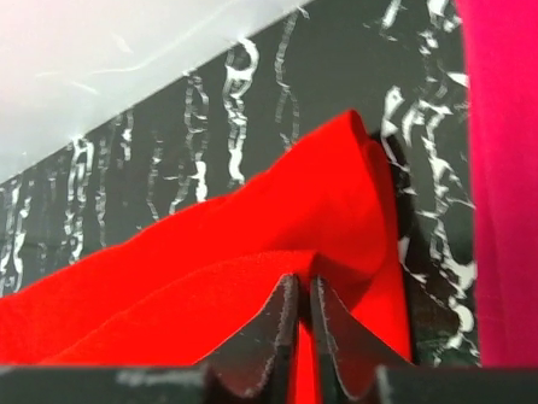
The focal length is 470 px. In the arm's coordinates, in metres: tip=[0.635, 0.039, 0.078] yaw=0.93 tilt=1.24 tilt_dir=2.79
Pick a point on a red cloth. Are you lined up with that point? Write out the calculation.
Red cloth: at (302, 208)
Where the gripper would land if lowered straight down: (303, 287)
Error right in the picture ≈ -0.040 m
Error up in the picture ≈ 0.045 m
Picture right, in the arm's axes = (cos(yaw), sin(yaw)) = (cos(0.93), sin(0.93)) = (0.598, 0.802)
Picture up, in the arm's axes = (-sin(yaw), cos(yaw)) = (-0.802, 0.598)
Move = error right · picture right + error up · picture up = -0.040 · (0.598, 0.802) + 0.045 · (-0.802, 0.598) = (-0.060, -0.005) m
Target = tip + move = (0.635, 0.039) + (-0.060, -0.005) = (0.575, 0.034) m
Distance to move = √((-0.060)² + (-0.005)²) = 0.060 m
Lined up (within 0.02 m)? 0.060 ≥ 0.02, so no
